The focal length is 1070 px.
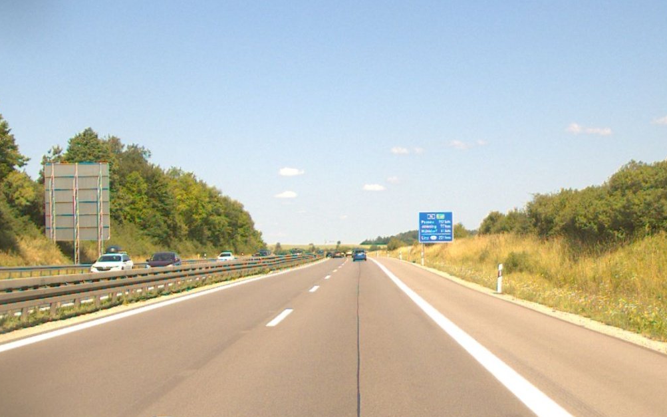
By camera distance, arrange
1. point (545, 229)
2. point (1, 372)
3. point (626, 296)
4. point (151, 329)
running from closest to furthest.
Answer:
point (1, 372), point (151, 329), point (626, 296), point (545, 229)

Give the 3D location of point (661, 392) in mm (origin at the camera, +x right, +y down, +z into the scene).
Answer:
(3588, 1917, 11553)

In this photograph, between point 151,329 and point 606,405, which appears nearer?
point 606,405

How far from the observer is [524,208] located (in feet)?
227

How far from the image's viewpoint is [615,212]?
3951 cm

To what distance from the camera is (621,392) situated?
37.7 ft

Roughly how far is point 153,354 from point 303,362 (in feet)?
7.65

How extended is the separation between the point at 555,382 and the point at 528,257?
138ft

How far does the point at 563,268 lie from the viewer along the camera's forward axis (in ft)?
144

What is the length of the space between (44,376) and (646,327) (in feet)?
42.1

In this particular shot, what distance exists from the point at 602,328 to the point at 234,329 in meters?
7.19

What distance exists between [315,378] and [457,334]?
23.0 ft

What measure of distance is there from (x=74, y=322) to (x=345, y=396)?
42.3 ft

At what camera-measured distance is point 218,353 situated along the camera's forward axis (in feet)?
51.7

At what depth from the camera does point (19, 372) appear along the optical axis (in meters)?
13.3

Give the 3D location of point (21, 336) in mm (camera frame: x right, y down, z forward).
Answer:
(-5257, 2072, 18361)

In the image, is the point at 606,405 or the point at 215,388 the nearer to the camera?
the point at 606,405

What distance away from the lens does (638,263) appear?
110 feet

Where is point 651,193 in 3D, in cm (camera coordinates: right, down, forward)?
(1153, -52, 3843)

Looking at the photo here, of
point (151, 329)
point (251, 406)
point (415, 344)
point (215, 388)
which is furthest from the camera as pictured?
point (151, 329)

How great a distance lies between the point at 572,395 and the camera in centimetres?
1128

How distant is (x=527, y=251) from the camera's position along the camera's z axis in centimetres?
5746
